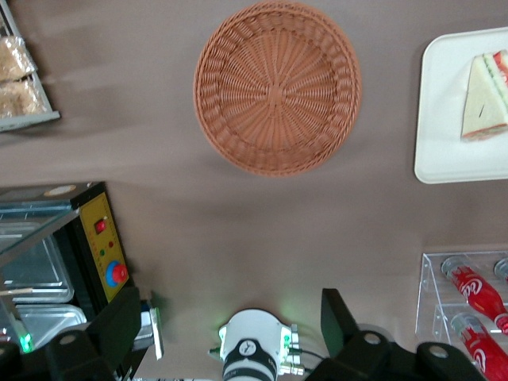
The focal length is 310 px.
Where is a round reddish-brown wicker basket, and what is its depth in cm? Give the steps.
Position in the image: (278, 81)
Opposite edges: (194, 88), (360, 88)
Span in the image = 360 − 194 = 166 px
Actual span ≈ 28.8 cm
Depth = focal length × actual span / span in the image = 310 × 28.8 / 166 = 53.8 cm
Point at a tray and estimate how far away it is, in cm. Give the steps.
Position in the image: (445, 159)
Opposite edges: (461, 33), (461, 181)
Span in the image = 181 − 33 = 148 px
Actual span ≈ 26.7 cm
Depth = focal length × actual span / span in the image = 310 × 26.7 / 148 = 55.9 cm
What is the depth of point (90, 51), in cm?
59.7
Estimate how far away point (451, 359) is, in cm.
9.2
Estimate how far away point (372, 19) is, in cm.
52.8
